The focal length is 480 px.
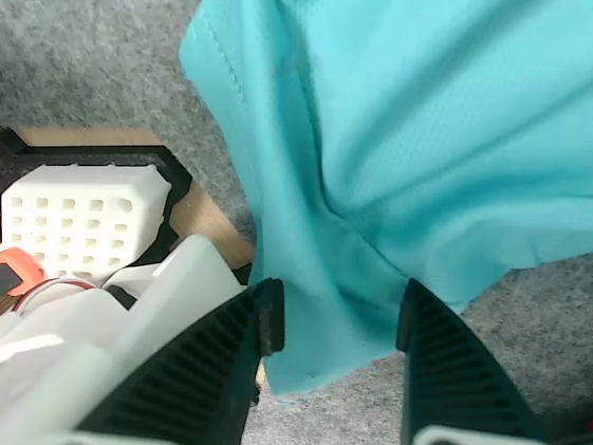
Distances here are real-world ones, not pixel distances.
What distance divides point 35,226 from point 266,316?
9.8 cm

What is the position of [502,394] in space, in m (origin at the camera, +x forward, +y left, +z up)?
(0.086, -0.037, -0.031)

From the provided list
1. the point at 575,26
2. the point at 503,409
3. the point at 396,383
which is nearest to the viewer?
the point at 503,409

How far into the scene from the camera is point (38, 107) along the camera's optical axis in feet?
0.529

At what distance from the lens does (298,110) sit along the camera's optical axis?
0.423 feet

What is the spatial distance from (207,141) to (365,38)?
2.27 inches

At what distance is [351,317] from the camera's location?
0.141 metres

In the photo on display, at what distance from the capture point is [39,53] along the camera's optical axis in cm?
15.0

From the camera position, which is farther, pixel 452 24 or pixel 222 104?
pixel 222 104

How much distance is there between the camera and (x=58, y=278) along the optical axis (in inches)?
6.91

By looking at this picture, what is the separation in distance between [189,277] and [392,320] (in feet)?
0.203

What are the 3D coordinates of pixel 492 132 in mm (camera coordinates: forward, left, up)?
(118, -49, 23)

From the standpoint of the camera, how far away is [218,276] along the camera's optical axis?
14.4cm

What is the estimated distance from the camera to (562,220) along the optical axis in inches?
4.89

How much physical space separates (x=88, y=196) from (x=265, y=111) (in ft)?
0.222

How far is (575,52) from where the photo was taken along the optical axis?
0.347ft

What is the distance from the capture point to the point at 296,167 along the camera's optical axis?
0.132 meters

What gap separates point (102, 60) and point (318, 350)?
0.368 feet

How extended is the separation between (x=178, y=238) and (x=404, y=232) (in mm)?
91

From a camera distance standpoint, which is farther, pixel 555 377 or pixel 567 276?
pixel 555 377

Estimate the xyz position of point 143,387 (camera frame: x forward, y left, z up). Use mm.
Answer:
(90, 28, -30)

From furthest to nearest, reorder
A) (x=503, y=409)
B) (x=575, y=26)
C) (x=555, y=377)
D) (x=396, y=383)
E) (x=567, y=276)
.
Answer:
(x=396, y=383) > (x=555, y=377) > (x=567, y=276) > (x=575, y=26) > (x=503, y=409)

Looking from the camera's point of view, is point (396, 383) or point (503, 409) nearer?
point (503, 409)
